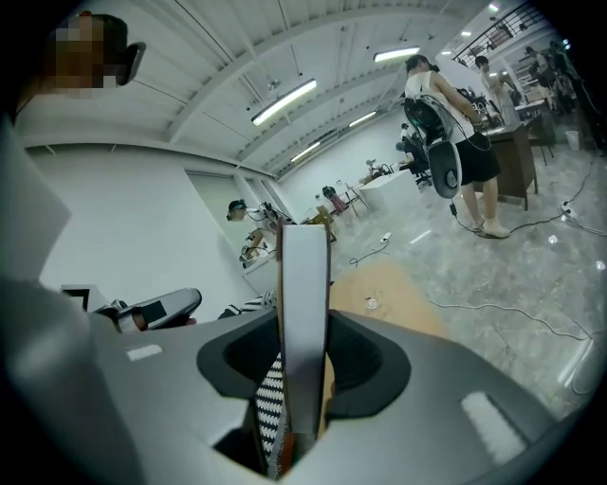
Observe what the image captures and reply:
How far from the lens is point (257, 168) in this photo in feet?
12.879

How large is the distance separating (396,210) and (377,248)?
1116 mm

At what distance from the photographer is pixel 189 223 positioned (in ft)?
4.253

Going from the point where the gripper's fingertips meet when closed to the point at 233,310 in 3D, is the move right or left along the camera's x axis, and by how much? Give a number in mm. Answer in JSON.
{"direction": "left", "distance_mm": 665}

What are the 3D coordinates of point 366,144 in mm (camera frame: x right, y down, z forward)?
(1958, -3148, 4018)

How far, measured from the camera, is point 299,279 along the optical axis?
8.8 centimetres

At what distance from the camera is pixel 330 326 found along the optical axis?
0.092 meters

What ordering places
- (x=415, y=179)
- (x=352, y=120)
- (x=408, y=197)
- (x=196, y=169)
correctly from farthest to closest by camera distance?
(x=352, y=120) > (x=415, y=179) > (x=408, y=197) > (x=196, y=169)

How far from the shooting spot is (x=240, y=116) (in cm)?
182.5

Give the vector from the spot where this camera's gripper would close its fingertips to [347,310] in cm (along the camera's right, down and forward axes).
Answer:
(21.7, 30.6, 57.9)

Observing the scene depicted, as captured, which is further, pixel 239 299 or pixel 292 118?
pixel 292 118

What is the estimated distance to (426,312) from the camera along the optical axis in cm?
41.2

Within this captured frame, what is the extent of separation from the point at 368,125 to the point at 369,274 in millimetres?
5317

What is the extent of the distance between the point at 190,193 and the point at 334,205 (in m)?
3.865

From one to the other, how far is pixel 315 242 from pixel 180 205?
1.882 meters

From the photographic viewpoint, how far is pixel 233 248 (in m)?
1.729

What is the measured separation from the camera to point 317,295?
8.7 centimetres

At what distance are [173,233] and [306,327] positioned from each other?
160.0 centimetres

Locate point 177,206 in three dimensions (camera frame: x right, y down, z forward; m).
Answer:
(-1.393, -0.364, 1.237)

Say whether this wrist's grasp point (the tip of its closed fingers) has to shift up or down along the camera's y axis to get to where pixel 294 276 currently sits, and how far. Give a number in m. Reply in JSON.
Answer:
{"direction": "up", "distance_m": 0.031}

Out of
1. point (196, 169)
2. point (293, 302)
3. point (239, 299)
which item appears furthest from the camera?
point (196, 169)

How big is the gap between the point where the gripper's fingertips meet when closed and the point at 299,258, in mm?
46

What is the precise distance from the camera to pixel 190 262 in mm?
1106

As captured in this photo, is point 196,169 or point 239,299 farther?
point 196,169

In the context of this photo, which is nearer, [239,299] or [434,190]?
[239,299]

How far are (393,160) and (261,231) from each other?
4.859 metres

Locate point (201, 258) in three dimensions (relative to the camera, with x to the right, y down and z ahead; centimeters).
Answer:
(-104.1, 17.5, 124.4)
